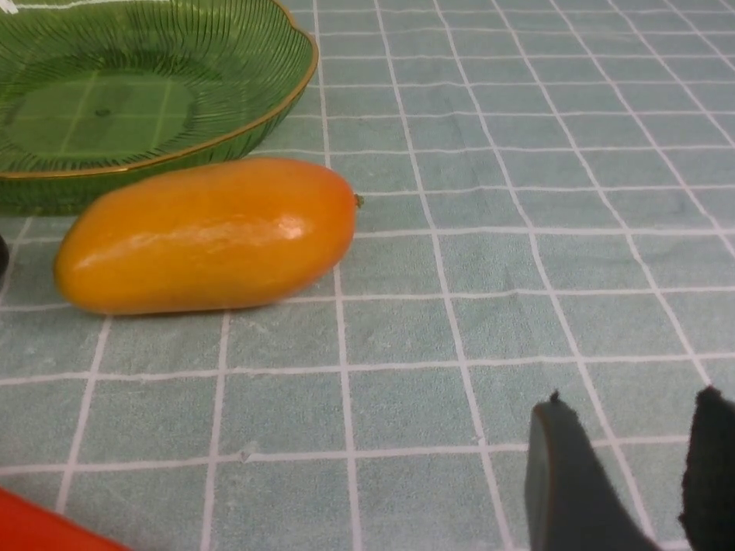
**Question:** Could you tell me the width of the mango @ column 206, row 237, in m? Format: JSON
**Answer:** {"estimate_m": 0.058}

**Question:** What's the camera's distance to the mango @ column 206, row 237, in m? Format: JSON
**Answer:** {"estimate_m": 0.260}

